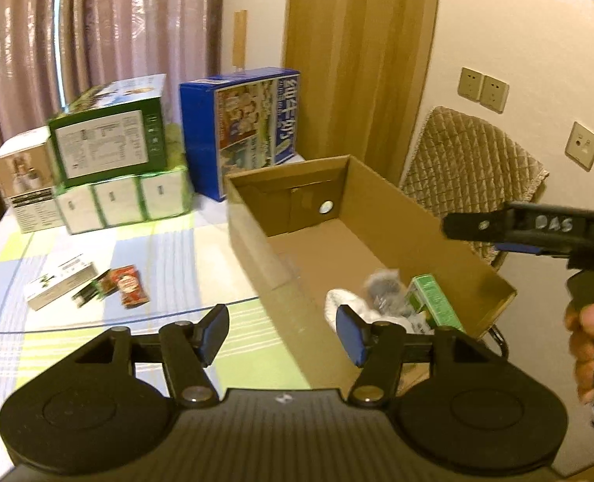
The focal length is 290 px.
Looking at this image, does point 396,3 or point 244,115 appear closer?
point 244,115

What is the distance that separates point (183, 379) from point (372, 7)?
2.865 ft

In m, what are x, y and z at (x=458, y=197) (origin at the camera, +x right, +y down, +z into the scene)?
(0.465, -0.124, 0.740)

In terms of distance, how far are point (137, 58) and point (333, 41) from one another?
973mm

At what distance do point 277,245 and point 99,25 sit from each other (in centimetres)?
135.5

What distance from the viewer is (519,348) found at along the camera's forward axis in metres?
0.657

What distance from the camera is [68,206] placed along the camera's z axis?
0.399 meters

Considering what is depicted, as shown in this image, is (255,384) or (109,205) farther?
(109,205)

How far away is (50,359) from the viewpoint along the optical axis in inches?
10.17

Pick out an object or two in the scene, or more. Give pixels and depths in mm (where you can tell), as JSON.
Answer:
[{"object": "white cloth", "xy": [334, 299]}, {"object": "cardboard box", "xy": [248, 226], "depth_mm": 333}, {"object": "small white box", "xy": [61, 281], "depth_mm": 328}, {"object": "red packet", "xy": [129, 288], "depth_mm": 354}, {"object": "green carton", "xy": [434, 300], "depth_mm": 337}]

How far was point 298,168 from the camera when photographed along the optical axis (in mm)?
425

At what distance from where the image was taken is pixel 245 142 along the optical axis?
0.546 metres

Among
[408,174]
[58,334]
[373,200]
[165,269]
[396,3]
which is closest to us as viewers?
[58,334]

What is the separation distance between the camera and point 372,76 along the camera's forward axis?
72.9 cm

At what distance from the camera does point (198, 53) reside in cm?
114.2

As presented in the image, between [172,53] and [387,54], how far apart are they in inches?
40.24

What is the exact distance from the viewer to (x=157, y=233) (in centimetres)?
46.8

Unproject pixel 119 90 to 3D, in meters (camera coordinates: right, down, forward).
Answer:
(-0.326, -0.281, 0.416)
